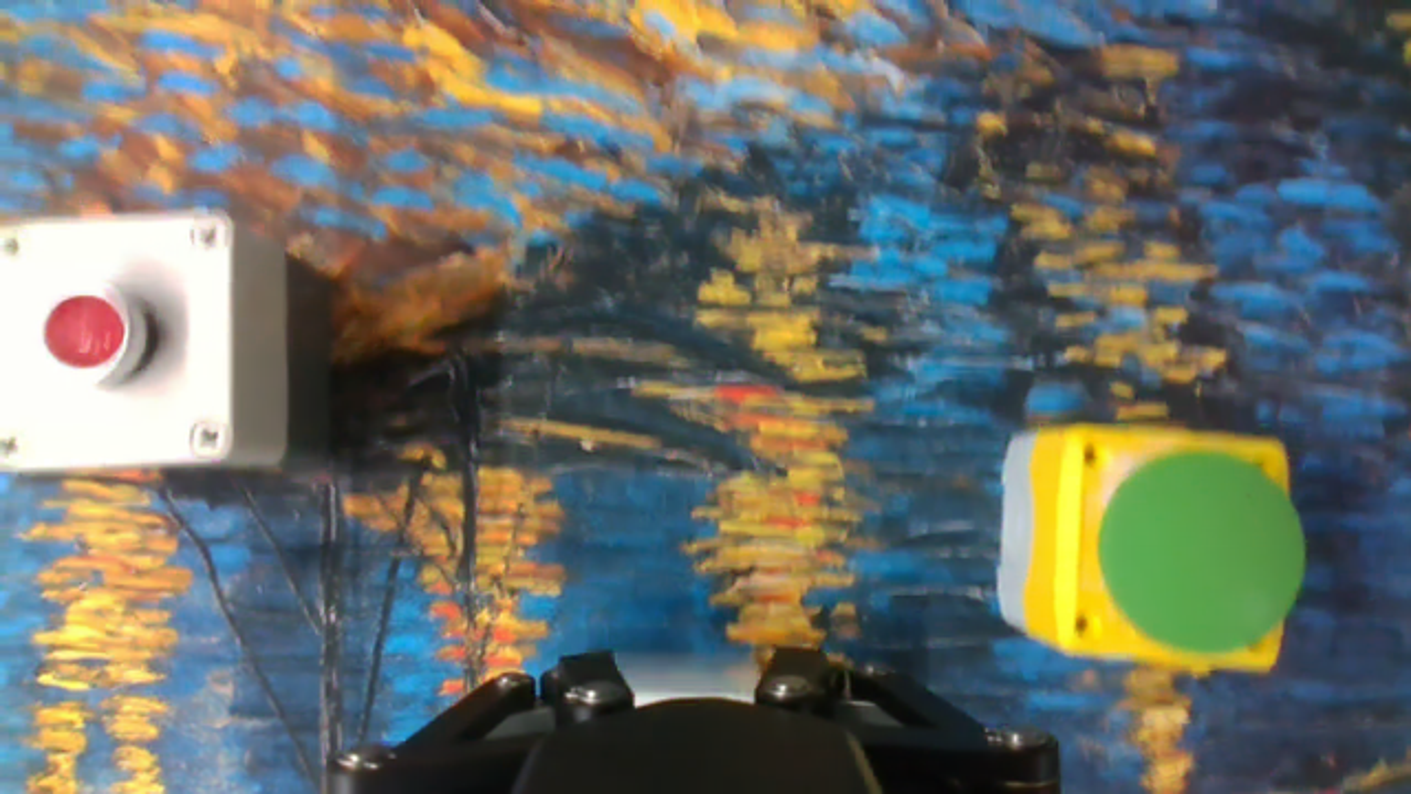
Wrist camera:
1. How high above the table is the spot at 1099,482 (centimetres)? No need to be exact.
7 cm
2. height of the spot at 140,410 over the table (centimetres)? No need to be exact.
8 cm
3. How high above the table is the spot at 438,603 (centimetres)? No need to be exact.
0 cm
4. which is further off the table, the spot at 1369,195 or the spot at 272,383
the spot at 272,383
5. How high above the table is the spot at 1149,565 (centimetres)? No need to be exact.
8 cm
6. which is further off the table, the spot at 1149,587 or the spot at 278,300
the spot at 1149,587
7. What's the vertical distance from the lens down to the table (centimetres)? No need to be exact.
38 cm
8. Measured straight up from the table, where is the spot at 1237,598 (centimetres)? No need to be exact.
8 cm
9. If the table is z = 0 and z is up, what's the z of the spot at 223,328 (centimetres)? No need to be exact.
8 cm
